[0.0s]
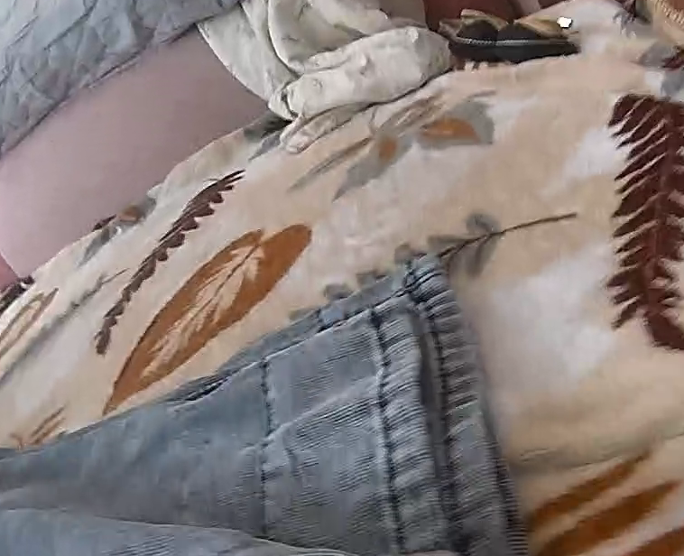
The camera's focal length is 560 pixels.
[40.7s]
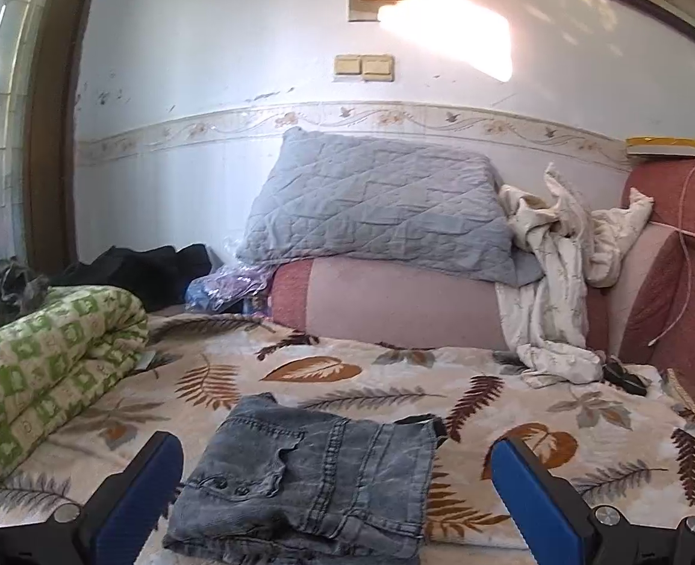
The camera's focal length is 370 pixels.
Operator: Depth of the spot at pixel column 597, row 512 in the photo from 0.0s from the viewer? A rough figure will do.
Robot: Somewhere near 14 cm.
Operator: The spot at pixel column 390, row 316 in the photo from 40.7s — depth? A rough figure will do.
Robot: Somewhere near 77 cm.
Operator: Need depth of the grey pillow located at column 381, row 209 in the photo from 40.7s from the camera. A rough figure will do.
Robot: The depth is 77 cm.
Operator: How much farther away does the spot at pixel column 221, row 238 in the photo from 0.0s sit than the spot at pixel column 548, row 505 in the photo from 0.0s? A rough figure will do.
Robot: Estimated 29 cm.
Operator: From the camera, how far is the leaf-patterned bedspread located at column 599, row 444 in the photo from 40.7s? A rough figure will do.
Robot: 42 cm, roughly.
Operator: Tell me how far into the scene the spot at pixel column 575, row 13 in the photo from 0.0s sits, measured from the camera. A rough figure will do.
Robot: Roughly 45 cm from the viewpoint.
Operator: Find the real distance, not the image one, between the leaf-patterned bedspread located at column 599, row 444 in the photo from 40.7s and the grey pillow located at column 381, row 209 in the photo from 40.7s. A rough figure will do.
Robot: 60 cm
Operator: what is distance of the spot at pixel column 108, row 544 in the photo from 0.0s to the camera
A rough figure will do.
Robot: About 16 cm.
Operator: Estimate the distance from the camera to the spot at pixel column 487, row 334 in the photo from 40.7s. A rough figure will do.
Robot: It's 74 cm away.
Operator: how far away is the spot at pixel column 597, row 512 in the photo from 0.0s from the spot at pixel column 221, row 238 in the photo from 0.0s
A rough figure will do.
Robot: Looks like 36 cm.
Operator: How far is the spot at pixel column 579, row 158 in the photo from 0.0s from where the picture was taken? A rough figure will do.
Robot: That's 30 cm.
